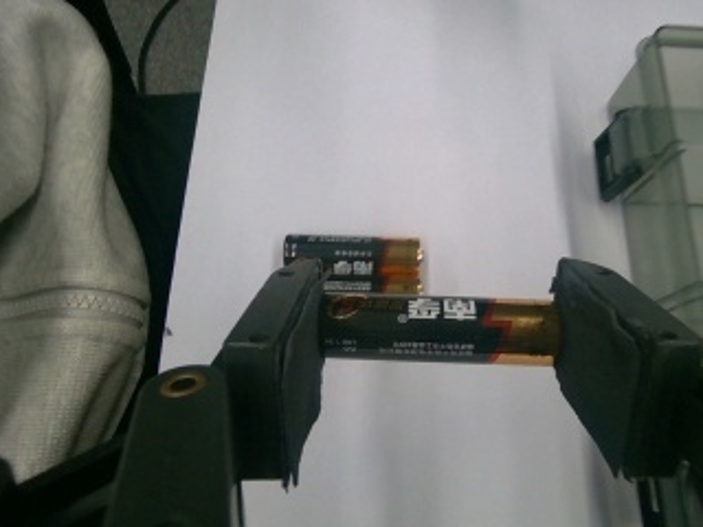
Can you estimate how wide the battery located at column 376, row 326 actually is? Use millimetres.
approx. 11 mm
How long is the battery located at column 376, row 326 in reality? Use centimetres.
approx. 4.2 cm
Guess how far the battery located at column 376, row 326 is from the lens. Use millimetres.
approx. 84 mm
